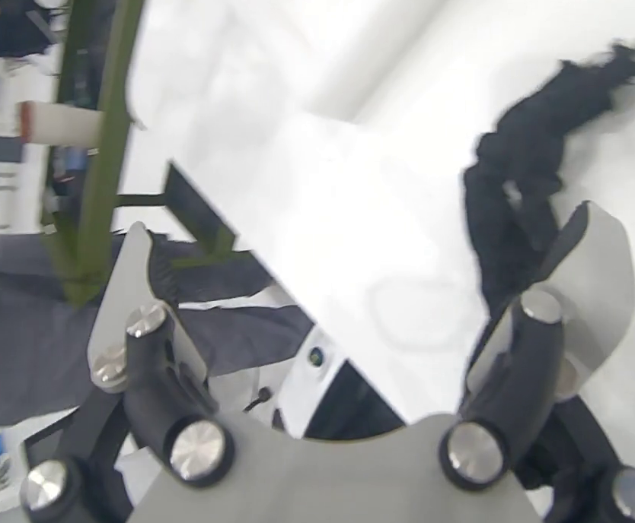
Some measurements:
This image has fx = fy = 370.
distance from the lock @ (x=526, y=155) to the point at (x=93, y=188) is roughly 74 centimeters
The distance between the camera and the lock @ (x=526, y=155) comes out to 16 centimeters.
The distance from the camera to the point at (x=146, y=101) exceeds that to the point at (x=590, y=291) by 41 centimeters.
The straight-line distance between the point at (x=235, y=157) and the point at (x=358, y=147) is 15 centimeters.
The real-world distance between the point at (x=146, y=101) and the point at (x=500, y=382) is approximately 55 centimeters.
Taking depth into account, the point at (x=15, y=193) and the point at (x=590, y=291) are 505 centimeters apart.
The point at (x=93, y=188) is at a depth of 69 centimeters.
In this image, the depth of the point at (x=15, y=193) is roughly 385 centimeters.
